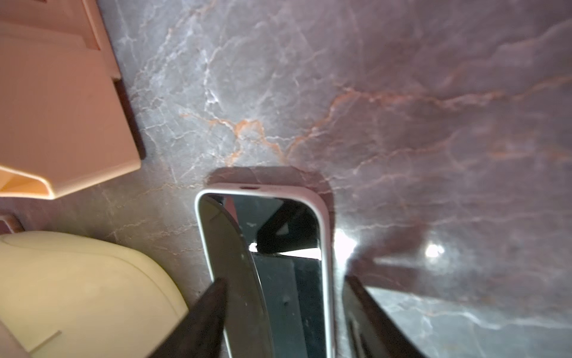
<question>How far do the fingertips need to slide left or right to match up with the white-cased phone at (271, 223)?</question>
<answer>0.006 meters left.</answer>
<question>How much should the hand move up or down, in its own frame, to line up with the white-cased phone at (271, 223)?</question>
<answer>0.024 meters up.</answer>
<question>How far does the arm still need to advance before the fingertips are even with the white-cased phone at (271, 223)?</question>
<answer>0.016 meters.</answer>
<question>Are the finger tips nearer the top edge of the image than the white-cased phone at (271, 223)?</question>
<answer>No.</answer>
